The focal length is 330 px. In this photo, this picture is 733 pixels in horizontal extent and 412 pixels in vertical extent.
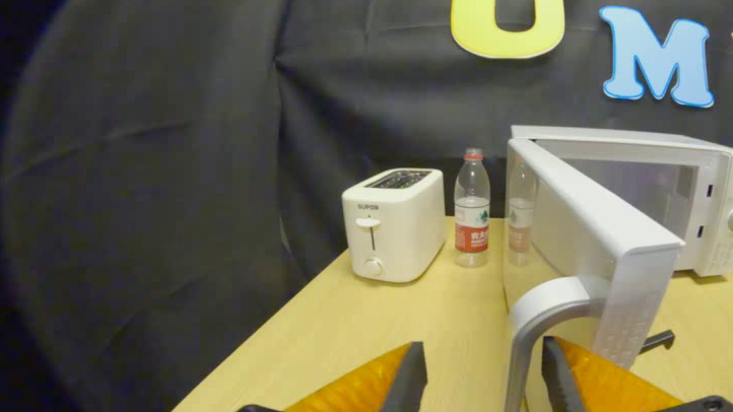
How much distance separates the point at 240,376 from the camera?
0.37 meters

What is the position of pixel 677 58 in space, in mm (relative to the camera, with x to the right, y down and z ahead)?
(800, -486, 487)

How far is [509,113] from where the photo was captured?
0.74 meters

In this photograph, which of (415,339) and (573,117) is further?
(573,117)

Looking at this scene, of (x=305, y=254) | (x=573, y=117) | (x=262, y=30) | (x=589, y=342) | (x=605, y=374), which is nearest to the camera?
(x=605, y=374)

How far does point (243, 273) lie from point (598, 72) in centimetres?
114.2

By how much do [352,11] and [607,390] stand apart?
1.02m

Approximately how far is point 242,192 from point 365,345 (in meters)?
0.61

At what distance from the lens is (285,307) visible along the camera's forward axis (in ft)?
1.77

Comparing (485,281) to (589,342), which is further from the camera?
(485,281)

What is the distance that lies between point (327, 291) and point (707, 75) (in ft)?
3.85

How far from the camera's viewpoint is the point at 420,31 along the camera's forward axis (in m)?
0.75

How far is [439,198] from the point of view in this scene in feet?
2.19

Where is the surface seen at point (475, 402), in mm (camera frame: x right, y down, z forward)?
(100, 253, 289)

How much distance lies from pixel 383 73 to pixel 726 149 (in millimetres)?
826

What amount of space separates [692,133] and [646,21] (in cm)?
40.3

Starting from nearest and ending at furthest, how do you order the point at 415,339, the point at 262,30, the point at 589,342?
the point at 589,342, the point at 415,339, the point at 262,30

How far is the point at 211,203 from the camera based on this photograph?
769mm

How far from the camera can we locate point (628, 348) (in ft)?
0.32

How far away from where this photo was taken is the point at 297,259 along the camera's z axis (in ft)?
3.76

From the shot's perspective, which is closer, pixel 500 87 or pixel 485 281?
pixel 485 281

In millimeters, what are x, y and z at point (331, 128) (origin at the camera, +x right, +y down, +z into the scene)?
(-112, -250, 923)

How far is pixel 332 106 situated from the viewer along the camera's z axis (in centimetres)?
89.8
